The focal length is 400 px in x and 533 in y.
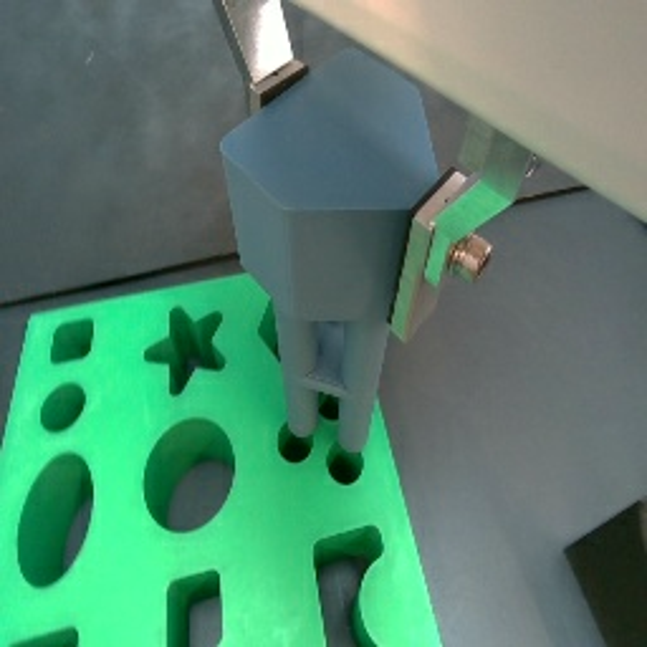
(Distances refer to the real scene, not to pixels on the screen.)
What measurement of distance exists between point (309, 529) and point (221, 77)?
29.3cm

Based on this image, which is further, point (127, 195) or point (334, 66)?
point (127, 195)

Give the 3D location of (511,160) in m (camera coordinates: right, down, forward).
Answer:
(0.045, -0.029, 0.091)

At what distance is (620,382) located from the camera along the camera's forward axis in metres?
0.33

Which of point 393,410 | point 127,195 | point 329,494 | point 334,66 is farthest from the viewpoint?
point 127,195

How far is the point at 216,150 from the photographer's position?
35.8cm

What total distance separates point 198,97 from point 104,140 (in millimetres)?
85

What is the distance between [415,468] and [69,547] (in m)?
0.24

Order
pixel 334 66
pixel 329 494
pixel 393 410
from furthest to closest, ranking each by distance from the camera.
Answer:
1. pixel 393 410
2. pixel 329 494
3. pixel 334 66

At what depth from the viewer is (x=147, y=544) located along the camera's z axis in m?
0.21

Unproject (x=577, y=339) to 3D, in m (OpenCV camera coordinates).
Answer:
(0.231, 0.009, 0.346)

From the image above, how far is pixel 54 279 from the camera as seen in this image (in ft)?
1.14

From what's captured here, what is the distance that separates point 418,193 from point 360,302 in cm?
3.5

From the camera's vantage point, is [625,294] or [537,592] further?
[625,294]

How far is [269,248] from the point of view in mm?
138

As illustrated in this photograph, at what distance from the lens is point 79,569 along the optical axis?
0.21m

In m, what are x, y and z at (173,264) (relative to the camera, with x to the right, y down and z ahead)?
(-0.133, -0.043, 0.367)

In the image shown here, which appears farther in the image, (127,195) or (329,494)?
(127,195)

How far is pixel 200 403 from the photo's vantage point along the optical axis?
253 millimetres

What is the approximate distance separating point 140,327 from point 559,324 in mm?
352

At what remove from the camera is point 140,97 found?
1.109 ft

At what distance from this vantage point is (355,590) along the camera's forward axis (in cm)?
24.7
